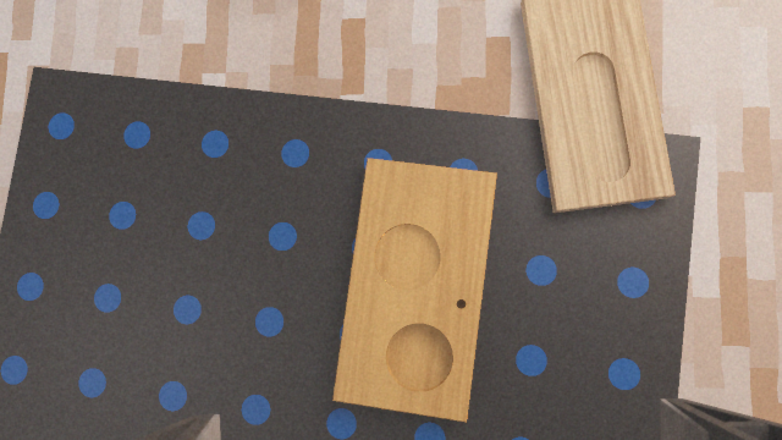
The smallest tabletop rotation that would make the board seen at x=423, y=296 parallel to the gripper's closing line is 80°.
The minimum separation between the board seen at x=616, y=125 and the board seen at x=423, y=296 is 3 centimeters.
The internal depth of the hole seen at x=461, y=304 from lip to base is 1 centimeter.
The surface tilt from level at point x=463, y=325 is 0°.
